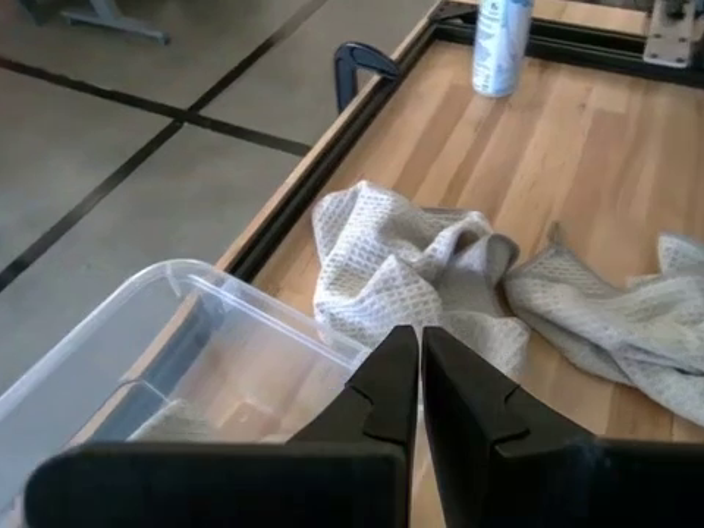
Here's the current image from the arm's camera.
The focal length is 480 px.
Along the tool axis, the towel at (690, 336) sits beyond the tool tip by 21.0 centimetres.
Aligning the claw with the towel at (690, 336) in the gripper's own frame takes 21.6 centimetres to the right and 10.8 centimetres down.
